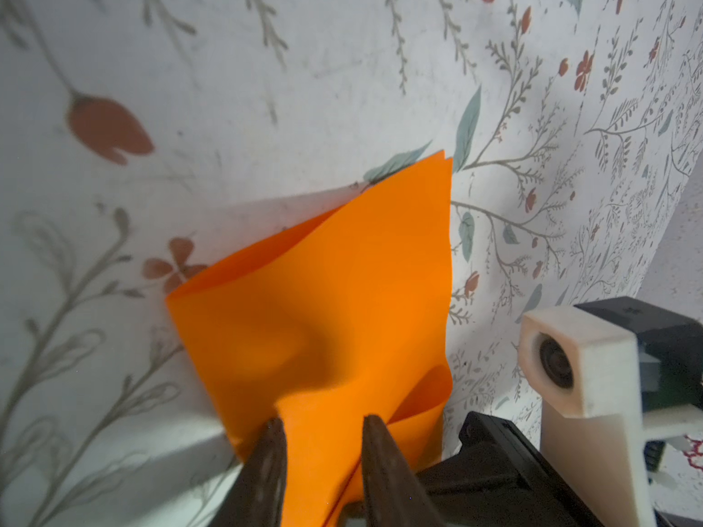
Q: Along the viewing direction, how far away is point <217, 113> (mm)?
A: 58 millimeters
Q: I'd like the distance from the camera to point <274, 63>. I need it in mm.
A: 62 millimeters
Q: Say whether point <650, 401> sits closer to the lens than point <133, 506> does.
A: No
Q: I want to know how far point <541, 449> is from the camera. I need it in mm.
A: 161 millimeters
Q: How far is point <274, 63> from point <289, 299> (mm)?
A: 52 millimeters
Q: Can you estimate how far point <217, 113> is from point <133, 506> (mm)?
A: 90 millimeters
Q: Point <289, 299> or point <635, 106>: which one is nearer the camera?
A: Point <289, 299>
